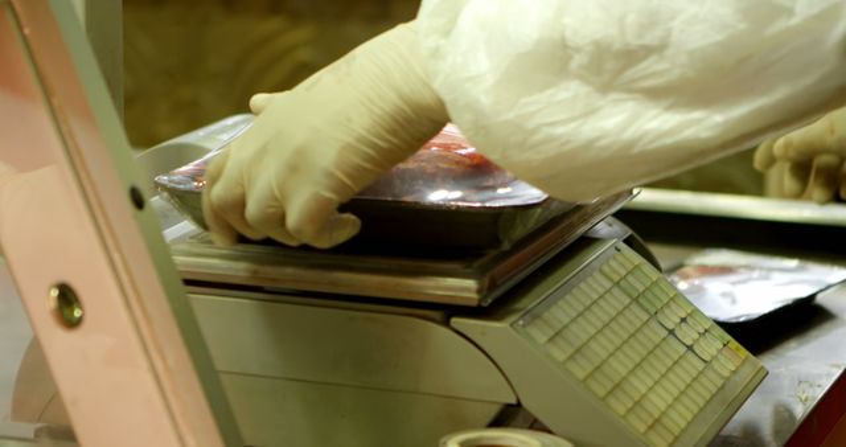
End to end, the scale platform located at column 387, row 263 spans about 0.3 metres.
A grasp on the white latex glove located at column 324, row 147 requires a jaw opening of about 0.1 metres.
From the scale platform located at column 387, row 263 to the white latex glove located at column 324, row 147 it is 0.1 metres.
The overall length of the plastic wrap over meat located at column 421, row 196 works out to 0.3 metres.
